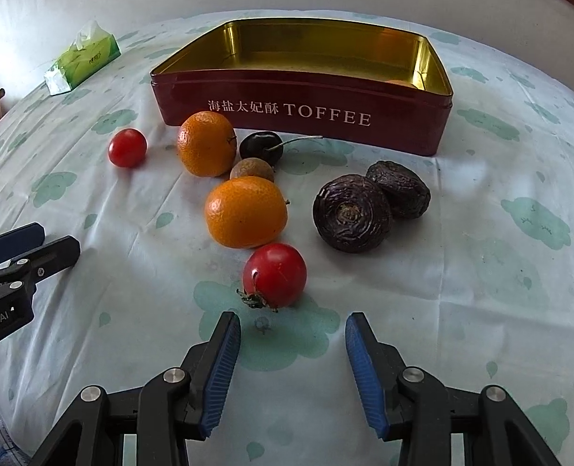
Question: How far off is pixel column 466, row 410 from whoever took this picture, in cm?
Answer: 5.8 centimetres

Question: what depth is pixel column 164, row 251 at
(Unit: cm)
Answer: 15.3 centimetres

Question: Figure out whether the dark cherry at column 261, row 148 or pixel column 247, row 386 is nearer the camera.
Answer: pixel column 247, row 386

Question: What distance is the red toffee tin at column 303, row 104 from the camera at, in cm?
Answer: 18.7 centimetres

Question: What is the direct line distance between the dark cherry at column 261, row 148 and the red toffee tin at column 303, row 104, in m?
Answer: 0.047 metres

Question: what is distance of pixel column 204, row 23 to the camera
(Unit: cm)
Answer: 47.6 centimetres

